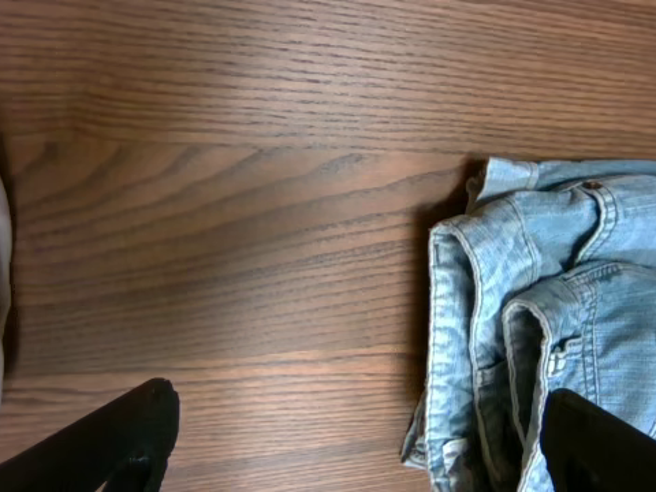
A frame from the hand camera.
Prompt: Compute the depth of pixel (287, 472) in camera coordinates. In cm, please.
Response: 29.6cm

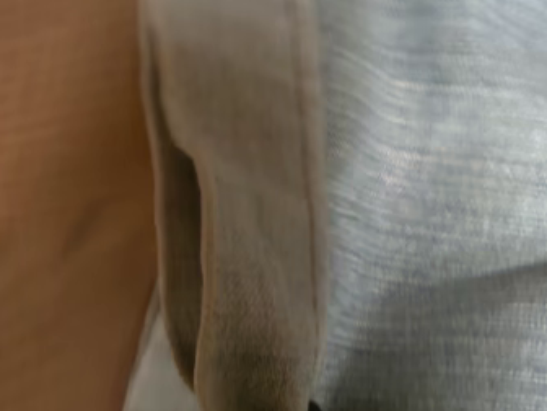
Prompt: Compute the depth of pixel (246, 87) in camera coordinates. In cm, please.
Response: 16.5cm

